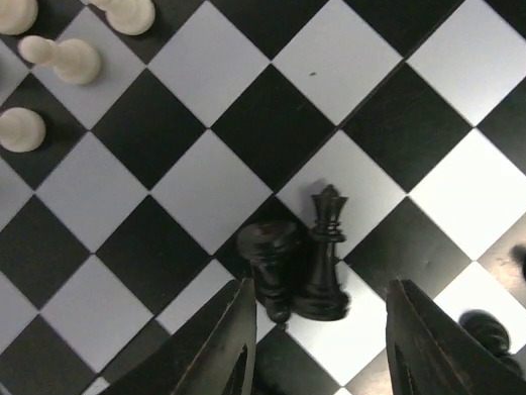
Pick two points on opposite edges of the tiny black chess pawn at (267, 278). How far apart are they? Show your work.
True span: about 3.1 cm
Edge pixels: (267, 221), (267, 312)
Span in pixels = 312 - 221 = 91 px
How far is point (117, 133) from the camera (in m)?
0.140
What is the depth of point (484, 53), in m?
0.130
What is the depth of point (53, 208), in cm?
14.3
